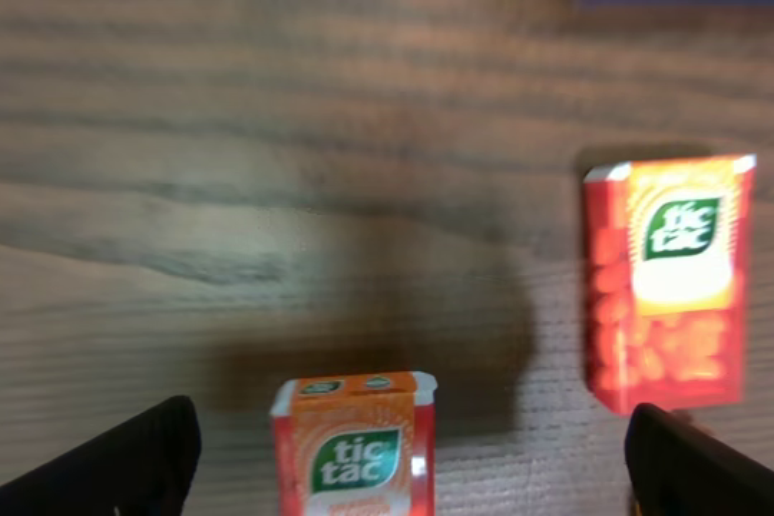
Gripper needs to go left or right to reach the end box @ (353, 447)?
left
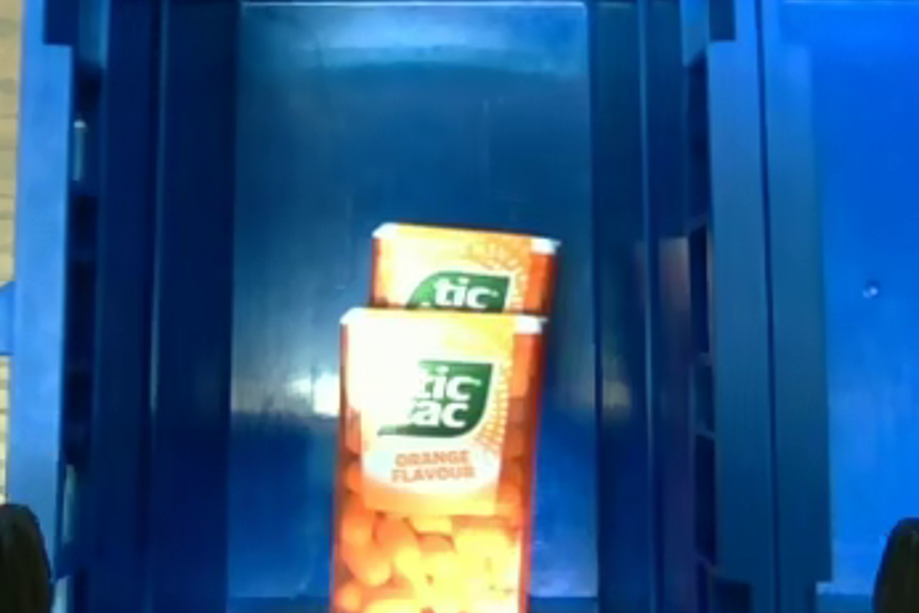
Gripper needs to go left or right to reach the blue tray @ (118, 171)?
left
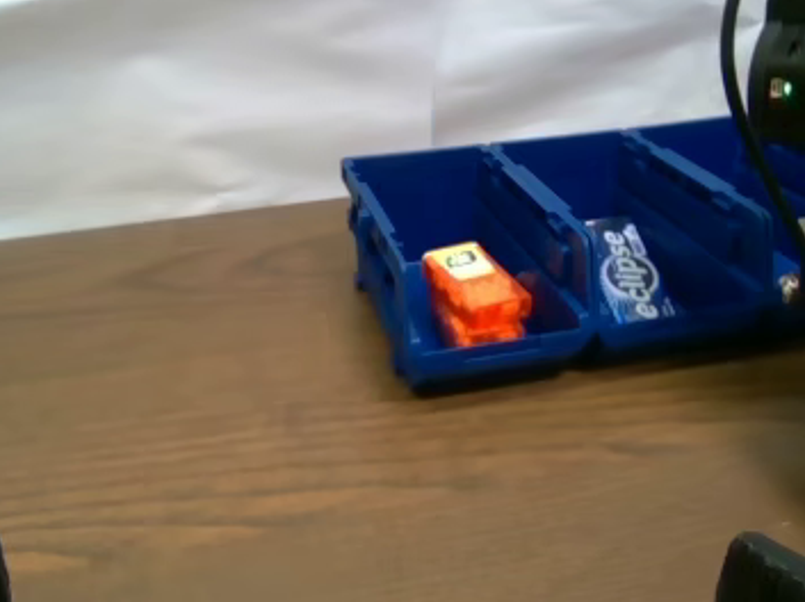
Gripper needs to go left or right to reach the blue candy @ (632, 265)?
right
